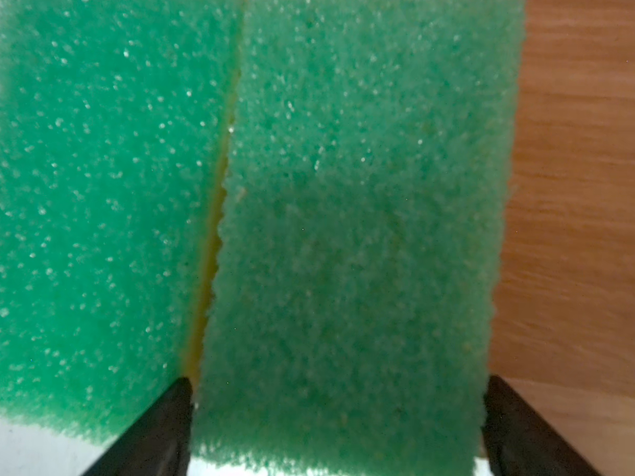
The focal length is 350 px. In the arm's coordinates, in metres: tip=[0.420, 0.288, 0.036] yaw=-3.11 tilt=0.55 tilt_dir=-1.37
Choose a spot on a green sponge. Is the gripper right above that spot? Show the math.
Green sponge: at (343, 386)
Where the gripper would land: (337, 397)
Offset right in the picture ≈ 0.002 m
Offset up in the picture ≈ 0.009 m
Picture right, in the arm's axes = (cos(yaw), sin(yaw)) = (cos(-3.11), sin(-3.11)) = (-1.000, -0.032)
Picture up, in the arm's axes = (-sin(yaw), cos(yaw)) = (0.032, -1.000)
Move = offset right × picture right + offset up × picture up = 0.002 × (-1.000, -0.032) + 0.009 × (0.032, -1.000) = (-0.002, -0.009) m
Target = tip + move = (0.420, 0.288) + (-0.002, -0.009) = (0.418, 0.279) m
Length of the move = √((-0.002)² + (-0.009)²) = 0.009 m
Lined up (within 0.02 m)? 0.009 < 0.02, so yes
